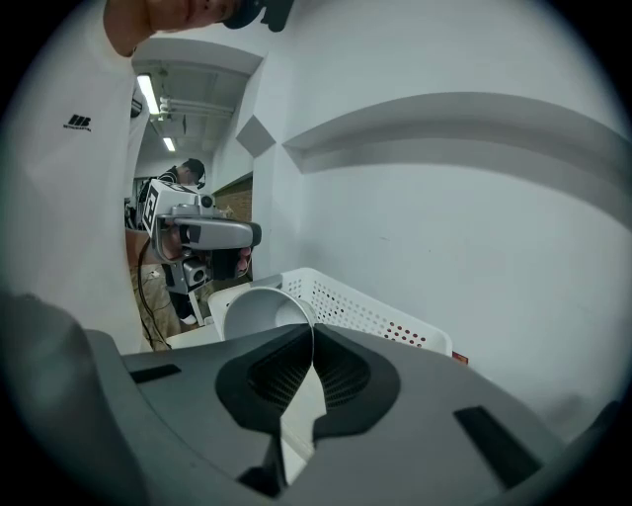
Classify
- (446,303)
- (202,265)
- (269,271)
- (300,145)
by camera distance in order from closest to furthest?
(202,265) → (446,303) → (300,145) → (269,271)

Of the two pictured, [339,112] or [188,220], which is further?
[339,112]

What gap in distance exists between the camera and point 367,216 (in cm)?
60.6

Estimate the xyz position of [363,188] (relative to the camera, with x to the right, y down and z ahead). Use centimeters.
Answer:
(20.7, -26.6, 60.1)

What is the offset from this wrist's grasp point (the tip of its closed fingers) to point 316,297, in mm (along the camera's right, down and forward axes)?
(9, 80, 296)

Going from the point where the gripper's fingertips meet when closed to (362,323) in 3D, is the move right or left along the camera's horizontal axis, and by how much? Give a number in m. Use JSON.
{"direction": "right", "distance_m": 0.112}

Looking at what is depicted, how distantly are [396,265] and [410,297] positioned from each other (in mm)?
135

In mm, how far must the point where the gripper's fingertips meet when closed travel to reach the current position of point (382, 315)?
231

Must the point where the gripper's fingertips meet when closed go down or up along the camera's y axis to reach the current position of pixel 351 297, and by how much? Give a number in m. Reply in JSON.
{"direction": "down", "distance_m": 0.056}

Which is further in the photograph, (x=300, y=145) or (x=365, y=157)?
(x=300, y=145)

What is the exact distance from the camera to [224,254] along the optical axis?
0.598 ft

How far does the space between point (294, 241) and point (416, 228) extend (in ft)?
2.43

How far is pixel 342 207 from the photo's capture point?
0.70 meters

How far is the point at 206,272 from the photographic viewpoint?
185mm

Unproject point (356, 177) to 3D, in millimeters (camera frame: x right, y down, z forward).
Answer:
(183, -323, 615)

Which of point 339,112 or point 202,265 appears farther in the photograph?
point 339,112

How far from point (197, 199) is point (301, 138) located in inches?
28.36

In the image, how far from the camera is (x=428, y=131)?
0.36 meters

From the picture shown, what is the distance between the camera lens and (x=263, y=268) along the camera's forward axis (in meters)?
1.04

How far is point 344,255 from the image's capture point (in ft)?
2.38

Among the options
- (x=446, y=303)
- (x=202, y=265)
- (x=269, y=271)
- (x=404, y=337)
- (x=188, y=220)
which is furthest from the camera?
(x=269, y=271)

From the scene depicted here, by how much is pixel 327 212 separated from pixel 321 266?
30.6 centimetres

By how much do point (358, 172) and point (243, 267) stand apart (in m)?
0.62

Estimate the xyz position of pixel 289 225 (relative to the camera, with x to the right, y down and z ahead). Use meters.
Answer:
(-0.168, -0.156, 0.952)

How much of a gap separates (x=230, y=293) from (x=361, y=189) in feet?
2.01

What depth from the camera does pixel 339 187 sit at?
698 millimetres

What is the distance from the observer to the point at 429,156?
0.39m
